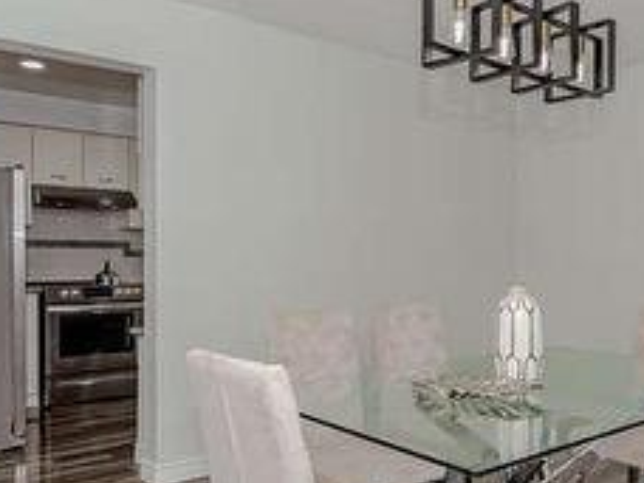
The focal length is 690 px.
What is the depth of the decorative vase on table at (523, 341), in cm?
234.0
